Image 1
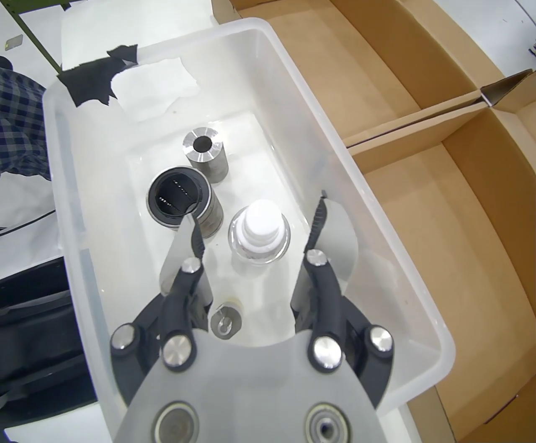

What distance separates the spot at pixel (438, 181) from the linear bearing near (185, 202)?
30 centimetres.
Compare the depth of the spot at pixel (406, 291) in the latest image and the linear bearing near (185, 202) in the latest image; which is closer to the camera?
The spot at pixel (406, 291) in the latest image.
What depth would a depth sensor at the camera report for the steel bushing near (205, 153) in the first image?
18 centimetres.
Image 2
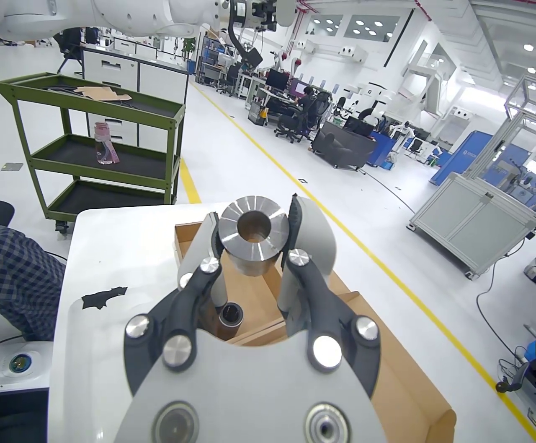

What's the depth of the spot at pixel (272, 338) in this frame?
43 centimetres.
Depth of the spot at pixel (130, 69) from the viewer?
139 centimetres.
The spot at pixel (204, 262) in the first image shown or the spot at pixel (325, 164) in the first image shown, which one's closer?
The spot at pixel (325, 164) in the first image shown.
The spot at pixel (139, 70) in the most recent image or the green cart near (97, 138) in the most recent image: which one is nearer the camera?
The green cart near (97, 138) in the most recent image.
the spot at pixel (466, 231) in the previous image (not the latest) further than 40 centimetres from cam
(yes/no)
No.
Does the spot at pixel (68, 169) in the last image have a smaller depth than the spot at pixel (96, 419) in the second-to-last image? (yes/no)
No.
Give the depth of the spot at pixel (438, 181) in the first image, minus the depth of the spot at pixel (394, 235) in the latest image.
-188 centimetres.
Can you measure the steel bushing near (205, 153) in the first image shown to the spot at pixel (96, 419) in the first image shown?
56 centimetres.
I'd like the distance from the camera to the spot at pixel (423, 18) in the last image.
365 centimetres.
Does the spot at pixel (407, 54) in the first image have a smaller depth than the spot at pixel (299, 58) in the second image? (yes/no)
Yes.
